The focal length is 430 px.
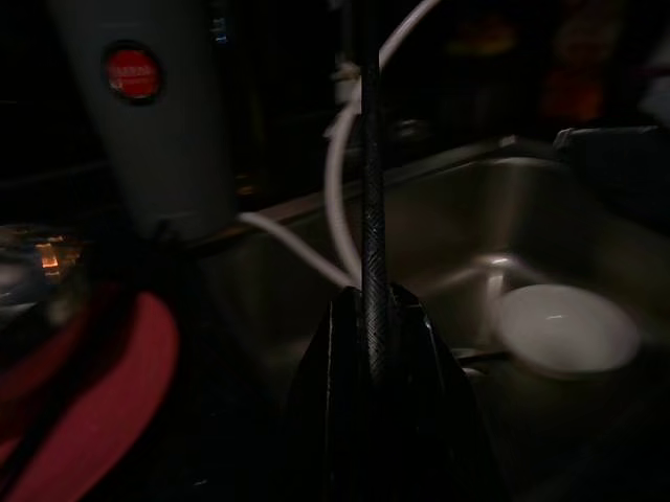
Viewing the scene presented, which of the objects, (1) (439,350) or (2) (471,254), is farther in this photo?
(2) (471,254)

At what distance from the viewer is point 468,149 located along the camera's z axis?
563mm

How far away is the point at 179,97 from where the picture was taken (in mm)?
360

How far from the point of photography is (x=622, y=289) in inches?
20.39

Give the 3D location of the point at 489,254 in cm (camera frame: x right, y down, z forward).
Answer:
(22.9, 1.0, 63.4)

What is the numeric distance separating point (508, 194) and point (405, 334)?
56.7 centimetres

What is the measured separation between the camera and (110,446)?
0.745ft

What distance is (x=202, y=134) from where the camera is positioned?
0.381m

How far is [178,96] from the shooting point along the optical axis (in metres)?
0.360

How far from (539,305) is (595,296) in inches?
2.83

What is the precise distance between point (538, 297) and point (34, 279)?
0.545m

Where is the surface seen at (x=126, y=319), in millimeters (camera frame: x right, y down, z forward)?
(-158, 54, 316)

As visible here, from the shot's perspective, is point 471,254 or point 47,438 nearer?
point 47,438

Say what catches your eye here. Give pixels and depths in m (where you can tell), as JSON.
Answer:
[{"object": "chopstick", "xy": [369, 200]}, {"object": "white bowl", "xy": [565, 329], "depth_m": 0.515}]

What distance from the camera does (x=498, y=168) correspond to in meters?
0.572

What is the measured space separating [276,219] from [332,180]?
0.245 feet

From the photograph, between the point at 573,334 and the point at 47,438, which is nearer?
the point at 47,438

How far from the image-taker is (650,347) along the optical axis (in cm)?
49.3
